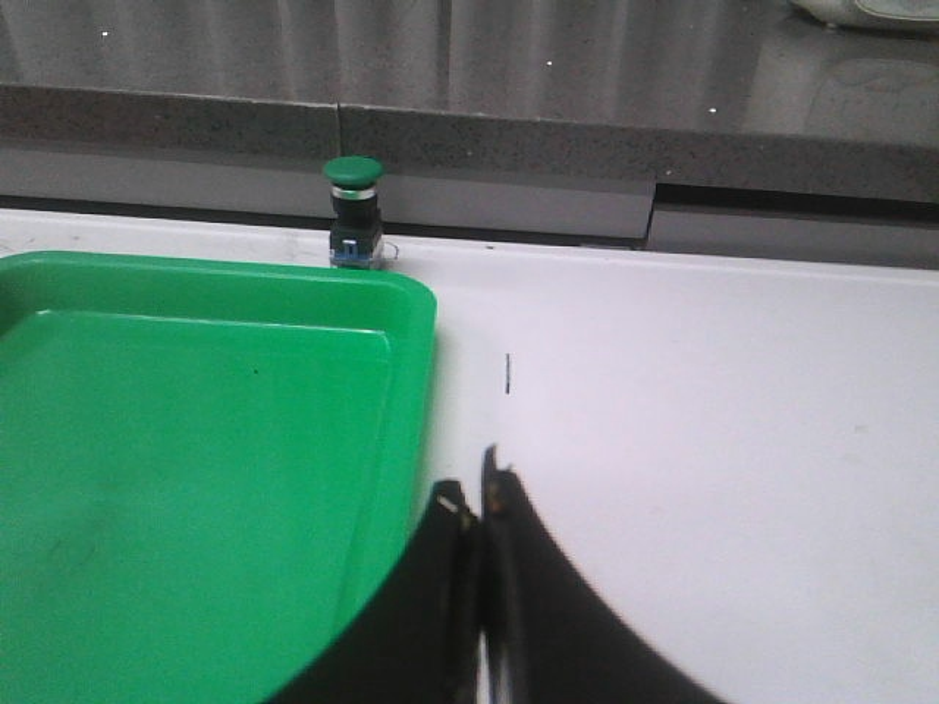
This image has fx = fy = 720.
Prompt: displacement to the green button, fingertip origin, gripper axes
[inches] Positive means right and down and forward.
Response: -3.0, -0.3, 13.9

